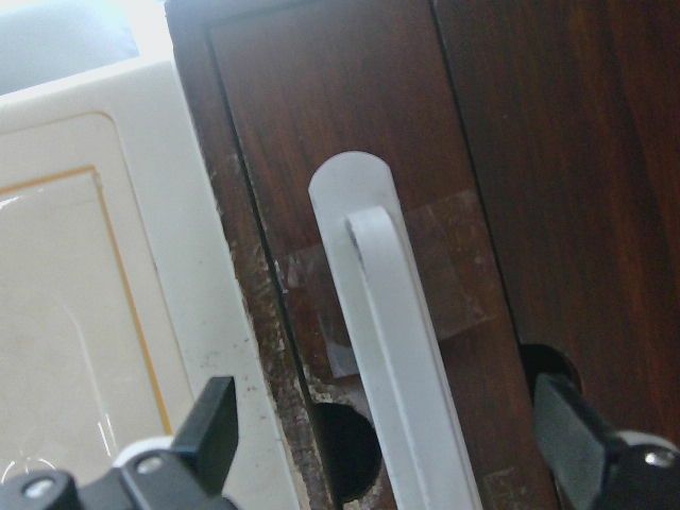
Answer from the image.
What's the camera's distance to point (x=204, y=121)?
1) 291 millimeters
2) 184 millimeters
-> 2) 184 millimeters
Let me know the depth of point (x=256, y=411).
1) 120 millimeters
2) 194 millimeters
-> 2) 194 millimeters
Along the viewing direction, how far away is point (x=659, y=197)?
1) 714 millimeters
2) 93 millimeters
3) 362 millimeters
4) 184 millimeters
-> 4) 184 millimeters
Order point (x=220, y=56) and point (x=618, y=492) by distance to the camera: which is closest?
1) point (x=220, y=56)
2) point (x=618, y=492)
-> 2) point (x=618, y=492)
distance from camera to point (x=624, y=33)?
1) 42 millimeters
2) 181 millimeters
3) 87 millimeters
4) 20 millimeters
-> 2) 181 millimeters
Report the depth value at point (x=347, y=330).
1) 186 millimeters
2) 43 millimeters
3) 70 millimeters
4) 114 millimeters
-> 1) 186 millimeters
